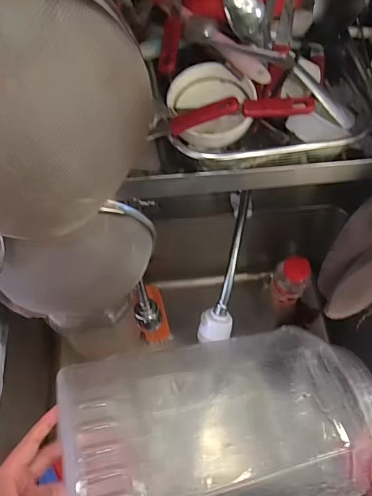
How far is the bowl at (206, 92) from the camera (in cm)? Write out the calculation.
Edge pixels: (166, 98), (257, 98)
Physical span: about 9.1 cm
Span in pixels = 257 - 166 = 91 px
Focal length: about 400 px
Depth = focal length * physical span / span in pixels = 400 * 9.1 / 91 = 40.0 cm
